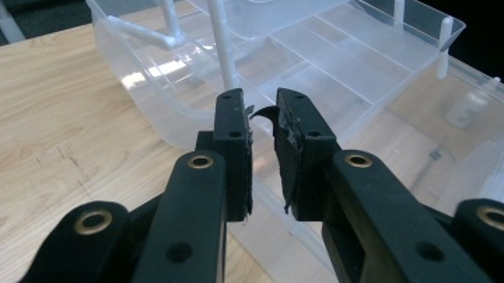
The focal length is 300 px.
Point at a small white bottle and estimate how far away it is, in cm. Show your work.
Location: (468, 108)
Edges: (451, 125), (497, 78)
Span in the image = sqrt((497 - 451)^2 + (125 - 78)^2) = 66 px
Real span: about 7.8 cm
Depth = focal length * real span / span in the image = 300 * 7.8 / 66 = 35.5 cm
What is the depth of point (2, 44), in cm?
134.5
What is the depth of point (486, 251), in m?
0.05
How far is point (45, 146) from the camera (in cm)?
31.1
